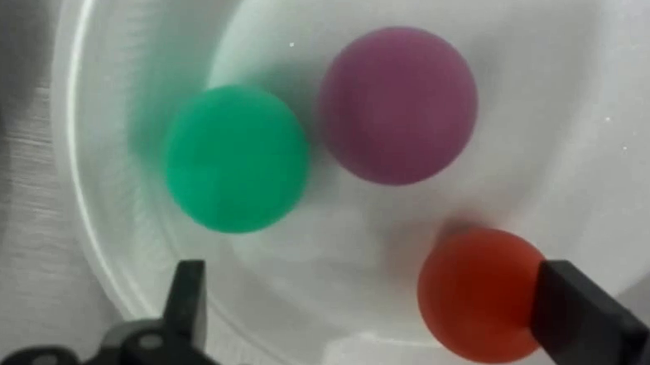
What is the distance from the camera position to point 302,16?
0.174m

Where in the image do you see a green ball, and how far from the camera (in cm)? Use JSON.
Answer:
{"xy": [238, 158], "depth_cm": 15.8}

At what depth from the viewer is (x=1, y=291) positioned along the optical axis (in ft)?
0.703

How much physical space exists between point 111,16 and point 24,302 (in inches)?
4.84

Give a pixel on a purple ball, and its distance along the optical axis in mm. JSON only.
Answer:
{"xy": [399, 106], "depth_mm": 146}

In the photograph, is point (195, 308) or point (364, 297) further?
point (364, 297)

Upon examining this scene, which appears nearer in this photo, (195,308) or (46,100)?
(195,308)

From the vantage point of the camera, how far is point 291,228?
0.206m

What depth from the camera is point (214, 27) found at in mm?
171

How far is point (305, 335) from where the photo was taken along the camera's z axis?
0.222 metres

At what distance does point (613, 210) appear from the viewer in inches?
8.25

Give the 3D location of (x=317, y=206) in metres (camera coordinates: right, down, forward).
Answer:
(-0.003, 0.008, 0.203)

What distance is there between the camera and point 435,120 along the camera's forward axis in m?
0.148

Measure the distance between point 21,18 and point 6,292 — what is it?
105mm

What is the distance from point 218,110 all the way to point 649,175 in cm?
13.8

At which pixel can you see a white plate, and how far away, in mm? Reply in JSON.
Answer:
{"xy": [636, 61], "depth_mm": 187}

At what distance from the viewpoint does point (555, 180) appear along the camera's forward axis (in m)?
0.203

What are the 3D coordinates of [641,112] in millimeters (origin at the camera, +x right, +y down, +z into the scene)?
(93, -20, 194)

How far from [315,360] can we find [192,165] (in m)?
0.101

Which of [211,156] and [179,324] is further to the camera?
[211,156]

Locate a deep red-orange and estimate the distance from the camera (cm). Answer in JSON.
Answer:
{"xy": [480, 295], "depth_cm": 17.4}
